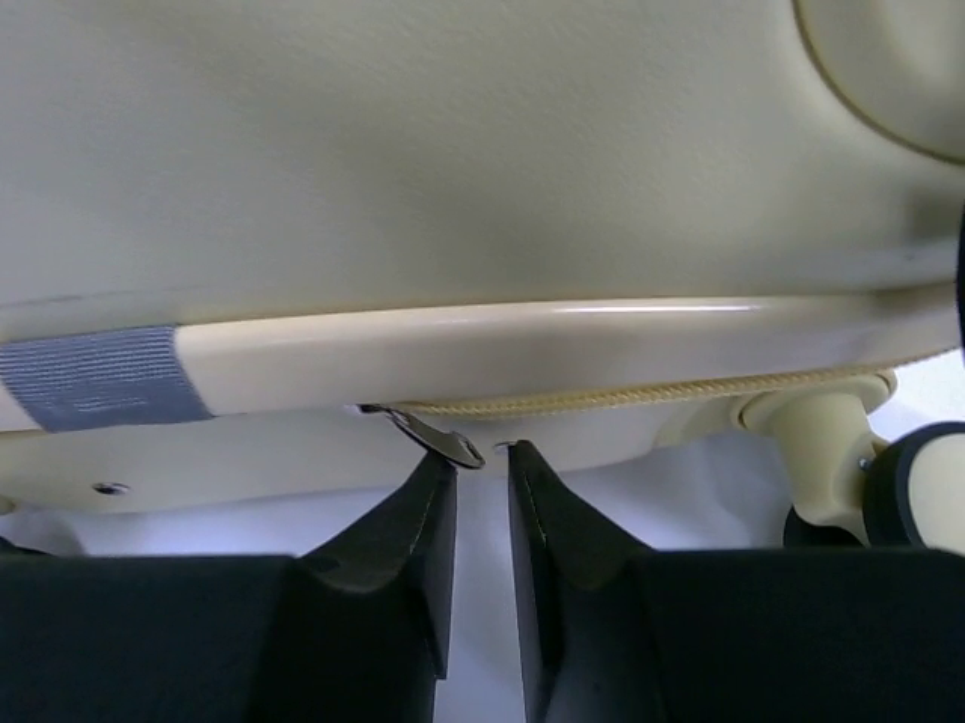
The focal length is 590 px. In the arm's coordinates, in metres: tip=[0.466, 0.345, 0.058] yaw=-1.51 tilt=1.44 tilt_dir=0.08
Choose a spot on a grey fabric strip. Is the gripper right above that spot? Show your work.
Grey fabric strip: at (98, 378)
Where the gripper would land: (483, 453)
Offset right in the image ≈ -0.048 m
Offset up in the image ≈ -0.015 m, after correcting for the viewing angle (in raw pixels, the point is above the landing spot)
Image right, in the arm's axes = (cos(yaw), sin(yaw)) = (cos(-1.51), sin(-1.51)) = (0.061, -0.998)
Image up, in the arm's axes = (-sin(yaw), cos(yaw)) = (0.998, 0.061)
Move = offset right × image right + offset up × image up = -0.048 × (0.061, -0.998) + (-0.015) × (0.998, 0.061) = (-0.018, 0.047) m
New position = tip + move = (0.466, 0.345) + (-0.018, 0.047) = (0.448, 0.392) m
Length of the move = √((-0.018)² + 0.047²) = 0.050 m
Lined up (within 0.02 m)? 0.050 ≥ 0.02, so no
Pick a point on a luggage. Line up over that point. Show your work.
Luggage: at (454, 151)
Where the gripper would land: (483, 453)
Offset right in the image ≈ 0.013 m, after correcting for the viewing angle (in raw pixels, the point is left of the landing spot)
Offset up in the image ≈ -0.007 m, after correcting for the viewing angle (in raw pixels, the point is above the landing spot)
Image right, in the arm's axes = (cos(yaw), sin(yaw)) = (cos(-1.51), sin(-1.51)) = (0.061, -0.998)
Image up, in the arm's axes = (-sin(yaw), cos(yaw)) = (0.998, 0.061)
Move = offset right × image right + offset up × image up = 0.013 × (0.061, -0.998) + (-0.007) × (0.998, 0.061) = (-0.006, -0.013) m
New position = tip + move = (0.466, 0.345) + (-0.006, -0.013) = (0.460, 0.332) m
Length of the move = √((-0.006)² + (-0.013)²) = 0.014 m
Lined up to begin with (within 0.02 m)? 0.014 < 0.02, so yes
